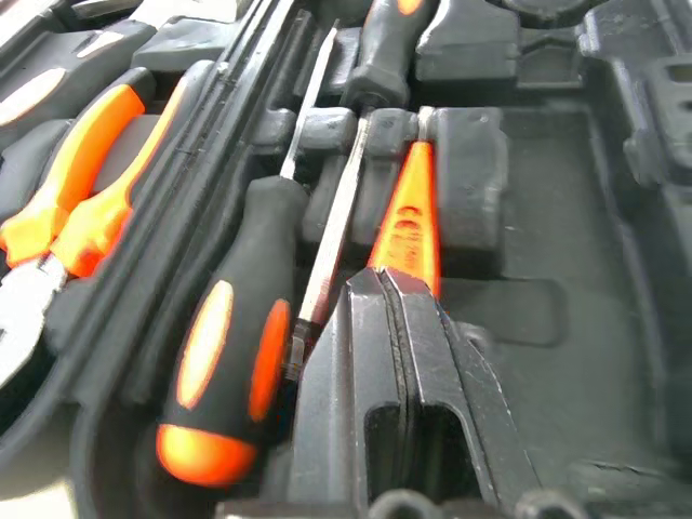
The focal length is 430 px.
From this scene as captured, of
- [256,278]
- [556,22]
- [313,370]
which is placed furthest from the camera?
[556,22]

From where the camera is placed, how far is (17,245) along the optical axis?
12.7 cm

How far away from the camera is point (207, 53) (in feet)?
0.57

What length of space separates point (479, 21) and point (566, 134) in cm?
5.4

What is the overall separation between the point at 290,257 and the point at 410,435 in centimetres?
6.6

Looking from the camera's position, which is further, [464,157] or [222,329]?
[464,157]

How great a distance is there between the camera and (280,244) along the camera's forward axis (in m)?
0.12

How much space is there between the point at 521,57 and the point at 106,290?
0.15 m

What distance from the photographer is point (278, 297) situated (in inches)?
4.13

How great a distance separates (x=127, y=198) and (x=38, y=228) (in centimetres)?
2.8

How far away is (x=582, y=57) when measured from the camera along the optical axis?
14.0 centimetres

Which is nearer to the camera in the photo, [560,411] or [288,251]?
[560,411]

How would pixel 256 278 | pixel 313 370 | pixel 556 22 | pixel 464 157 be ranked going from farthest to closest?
pixel 556 22
pixel 464 157
pixel 256 278
pixel 313 370

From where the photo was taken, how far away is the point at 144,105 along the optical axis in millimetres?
179

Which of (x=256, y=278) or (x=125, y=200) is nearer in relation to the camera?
(x=256, y=278)

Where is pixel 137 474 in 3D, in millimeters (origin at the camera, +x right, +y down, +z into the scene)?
(-46, 47, 94)

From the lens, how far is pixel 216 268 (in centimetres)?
11.6

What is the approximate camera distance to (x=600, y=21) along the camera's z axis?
0.14 m

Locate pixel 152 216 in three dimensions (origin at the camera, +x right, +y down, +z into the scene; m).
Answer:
(-0.054, -0.012, 0.119)

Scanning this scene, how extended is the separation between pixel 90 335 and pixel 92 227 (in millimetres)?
39

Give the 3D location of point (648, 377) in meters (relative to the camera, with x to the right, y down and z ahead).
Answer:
(0.069, 0.026, 0.096)

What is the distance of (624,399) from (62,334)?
0.13 meters

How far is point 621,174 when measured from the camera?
0.12 meters
